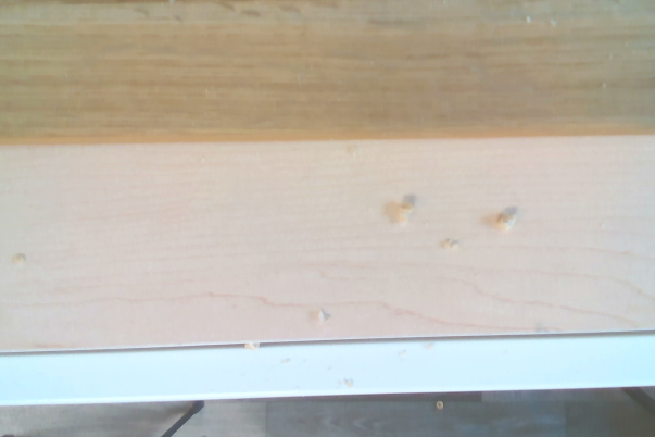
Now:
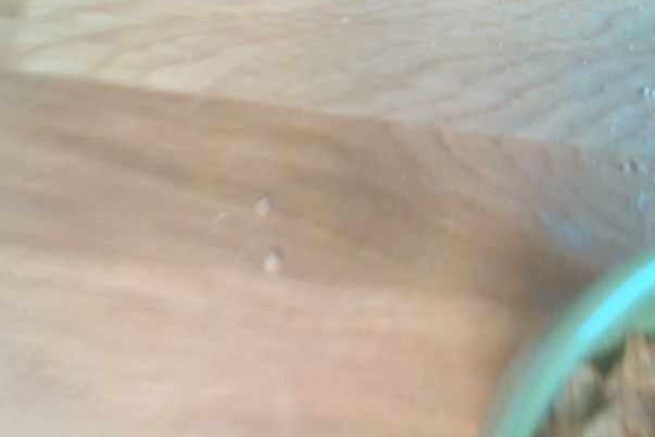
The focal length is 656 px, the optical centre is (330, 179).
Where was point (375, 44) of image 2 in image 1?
out of view
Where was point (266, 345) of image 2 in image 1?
out of view
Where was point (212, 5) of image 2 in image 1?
out of view
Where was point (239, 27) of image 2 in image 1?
out of view
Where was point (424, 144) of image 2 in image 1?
out of view
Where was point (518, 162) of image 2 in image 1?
out of view
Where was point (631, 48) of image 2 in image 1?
out of view
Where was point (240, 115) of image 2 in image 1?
out of view
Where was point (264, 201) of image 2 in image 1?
out of view
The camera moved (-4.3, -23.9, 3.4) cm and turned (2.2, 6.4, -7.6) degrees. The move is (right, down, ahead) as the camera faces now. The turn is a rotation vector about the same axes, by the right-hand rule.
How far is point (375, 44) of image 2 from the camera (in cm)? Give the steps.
In image 1: out of view, so can't triangulate
Depth by eye: about 20.4 cm
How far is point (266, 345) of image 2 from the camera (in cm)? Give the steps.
In image 1: out of view, so can't triangulate
Depth by eye: about 19.0 cm
